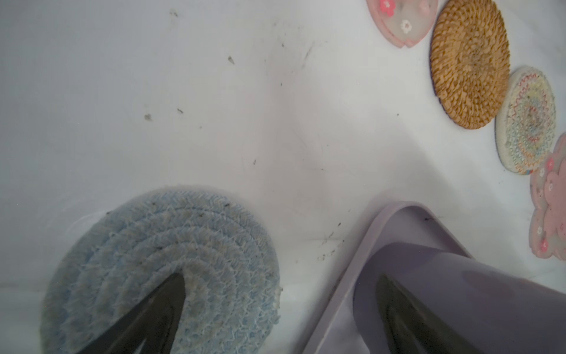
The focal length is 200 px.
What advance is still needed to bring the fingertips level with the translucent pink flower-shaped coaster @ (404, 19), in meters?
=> 0.114 m
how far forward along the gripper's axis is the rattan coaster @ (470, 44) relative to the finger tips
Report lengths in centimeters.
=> 13.5 cm
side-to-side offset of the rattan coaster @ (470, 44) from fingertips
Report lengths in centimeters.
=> Right: 16.6 cm
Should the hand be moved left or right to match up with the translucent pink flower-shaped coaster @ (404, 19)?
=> Right
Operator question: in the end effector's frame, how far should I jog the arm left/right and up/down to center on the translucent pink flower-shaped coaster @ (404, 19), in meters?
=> Right: 0.092 m / up: 0.116 m
